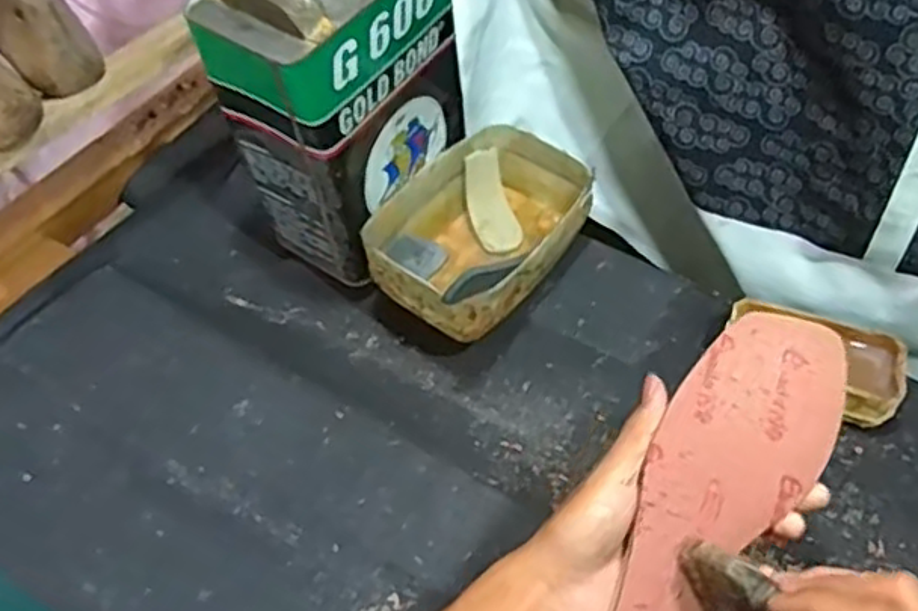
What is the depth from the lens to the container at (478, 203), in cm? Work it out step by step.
Opposite edges: (401, 308), (560, 149)
Actual span across the line of sight ≈ 18.2 cm
Span in the image = √((560 − 401)² + (308 − 149)²) = 225 px
Focal length ≈ 850 px
Depth = focal length × actual span ÷ span in the image = 850 × 18.2 ÷ 225 = 68.8 cm
